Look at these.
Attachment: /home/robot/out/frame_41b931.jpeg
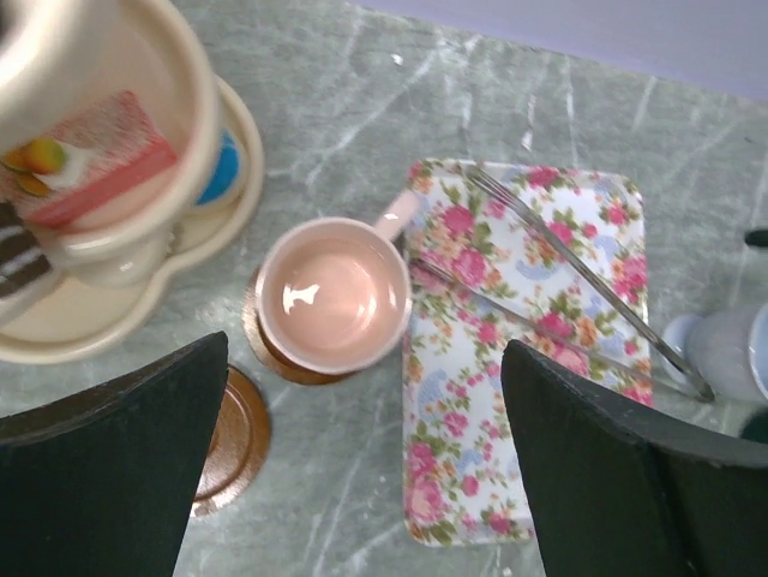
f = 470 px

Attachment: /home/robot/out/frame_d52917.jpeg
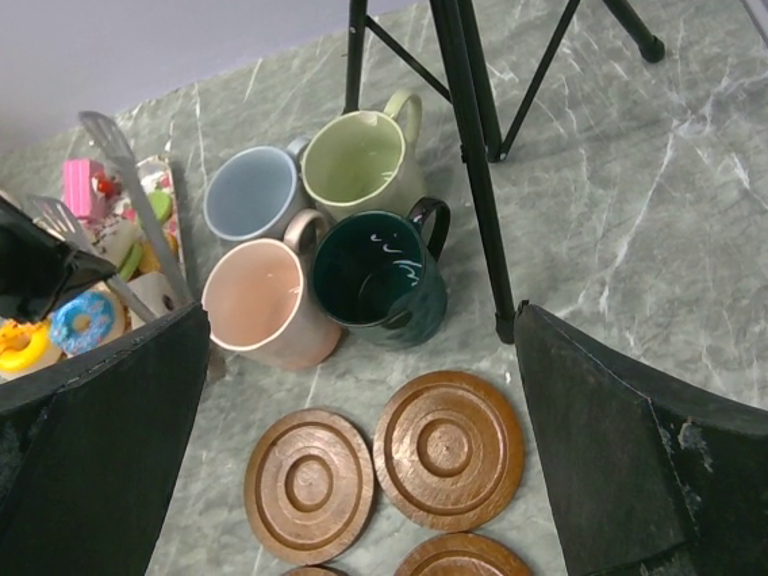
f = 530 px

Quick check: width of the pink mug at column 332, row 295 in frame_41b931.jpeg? 8.8 cm
